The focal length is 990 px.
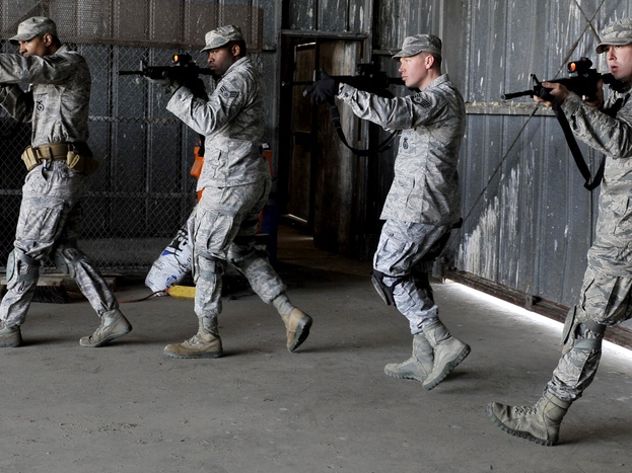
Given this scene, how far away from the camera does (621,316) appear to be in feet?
14.5

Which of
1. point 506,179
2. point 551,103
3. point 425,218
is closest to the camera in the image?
point 551,103

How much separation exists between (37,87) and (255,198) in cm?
156

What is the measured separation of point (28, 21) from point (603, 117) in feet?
11.8

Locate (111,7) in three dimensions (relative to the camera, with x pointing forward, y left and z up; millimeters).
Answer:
(8392, 1760, 1970)

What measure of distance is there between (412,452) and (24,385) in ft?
7.13

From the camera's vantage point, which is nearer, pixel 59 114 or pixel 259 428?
pixel 259 428

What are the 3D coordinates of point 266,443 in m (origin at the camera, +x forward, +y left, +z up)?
(4.54, 0.23, -0.95)

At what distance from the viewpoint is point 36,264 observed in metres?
6.06

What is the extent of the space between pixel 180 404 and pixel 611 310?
7.11 ft

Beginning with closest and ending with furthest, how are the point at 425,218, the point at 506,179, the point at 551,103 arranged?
the point at 551,103
the point at 425,218
the point at 506,179

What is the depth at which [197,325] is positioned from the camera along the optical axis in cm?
696

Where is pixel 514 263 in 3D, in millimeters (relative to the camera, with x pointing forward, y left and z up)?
(8017, -1590, -219)

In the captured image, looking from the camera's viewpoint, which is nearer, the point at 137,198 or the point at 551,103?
the point at 551,103

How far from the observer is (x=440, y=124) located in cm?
540

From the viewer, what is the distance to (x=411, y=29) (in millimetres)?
9694

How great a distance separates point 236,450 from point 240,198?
1.93m

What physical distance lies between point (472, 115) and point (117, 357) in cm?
415

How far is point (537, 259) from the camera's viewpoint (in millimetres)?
7698

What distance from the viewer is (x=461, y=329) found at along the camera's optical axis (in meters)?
7.13

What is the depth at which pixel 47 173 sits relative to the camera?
598 cm

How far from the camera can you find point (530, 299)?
25.2ft
